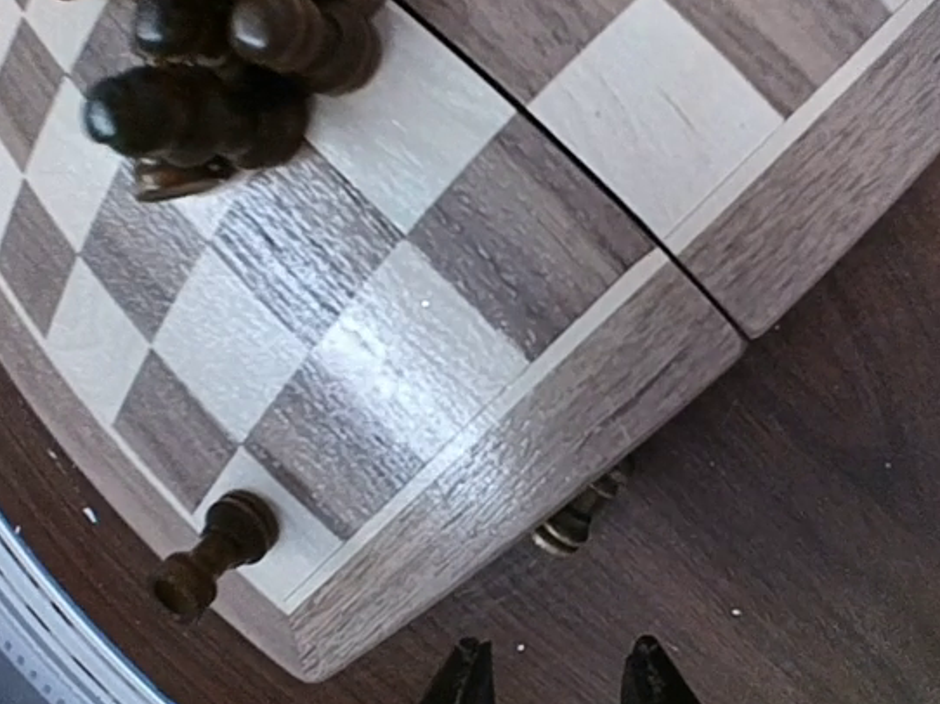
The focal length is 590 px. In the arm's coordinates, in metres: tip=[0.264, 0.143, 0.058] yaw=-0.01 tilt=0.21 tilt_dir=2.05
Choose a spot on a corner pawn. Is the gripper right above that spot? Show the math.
Corner pawn: pixel (208, 557)
Spot straight below the gripper: (569, 560)
Error right in the image ~ -0.068 m
Error up in the image ~ 0.012 m
Image right, in the arm's axes = (cos(yaw), sin(yaw)) = (cos(-0.01), sin(-0.01)) = (1.000, -0.010)
Image up, in the arm's axes = (-sin(yaw), cos(yaw)) = (0.010, 1.000)
Move = error right * image right + error up * image up = -0.068 * (1.000, -0.010) + 0.012 * (0.010, 1.000) = (-0.068, 0.013) m
New position = tip + move = (0.264, 0.143) + (-0.068, 0.013) = (0.196, 0.156) m
Length of the move = sqrt((-0.068)**2 + 0.013**2) = 0.069 m
Lined up (within 0.02 m)? 0.069 >= 0.02, so no
